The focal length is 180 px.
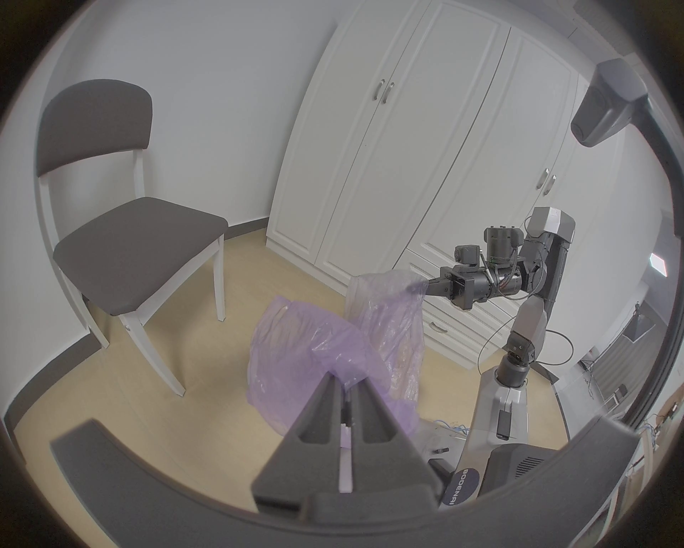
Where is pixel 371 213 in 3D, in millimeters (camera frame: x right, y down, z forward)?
(144, -295, 842)

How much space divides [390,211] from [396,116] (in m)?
0.427

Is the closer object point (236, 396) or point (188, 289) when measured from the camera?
point (236, 396)

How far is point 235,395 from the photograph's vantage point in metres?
0.482

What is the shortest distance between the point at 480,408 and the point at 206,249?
80.5 centimetres

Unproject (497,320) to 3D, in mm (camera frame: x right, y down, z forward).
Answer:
(812, 235, 761)

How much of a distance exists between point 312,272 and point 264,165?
76.8cm

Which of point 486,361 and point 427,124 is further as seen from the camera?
point 486,361

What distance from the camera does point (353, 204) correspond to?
85.9cm

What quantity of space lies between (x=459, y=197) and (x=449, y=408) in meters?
0.978

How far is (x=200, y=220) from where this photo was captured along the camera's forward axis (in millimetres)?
408

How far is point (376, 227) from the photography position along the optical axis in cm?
86.0

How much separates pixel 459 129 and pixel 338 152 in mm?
545

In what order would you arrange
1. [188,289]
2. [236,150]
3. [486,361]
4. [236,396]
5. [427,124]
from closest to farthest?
1. [236,396]
2. [427,124]
3. [188,289]
4. [236,150]
5. [486,361]

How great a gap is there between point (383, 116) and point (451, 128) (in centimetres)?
29.3

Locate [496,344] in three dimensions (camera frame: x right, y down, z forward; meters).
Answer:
(0.869, 0.383, 0.801)

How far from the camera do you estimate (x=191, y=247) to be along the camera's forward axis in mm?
328

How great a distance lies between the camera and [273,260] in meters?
1.126

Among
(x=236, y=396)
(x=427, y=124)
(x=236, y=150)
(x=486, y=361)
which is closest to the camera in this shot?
(x=236, y=396)

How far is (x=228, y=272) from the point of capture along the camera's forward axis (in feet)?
2.931

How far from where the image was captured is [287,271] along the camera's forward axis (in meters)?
1.099

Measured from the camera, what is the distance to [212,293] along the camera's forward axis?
0.752 metres

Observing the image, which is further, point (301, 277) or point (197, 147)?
point (301, 277)
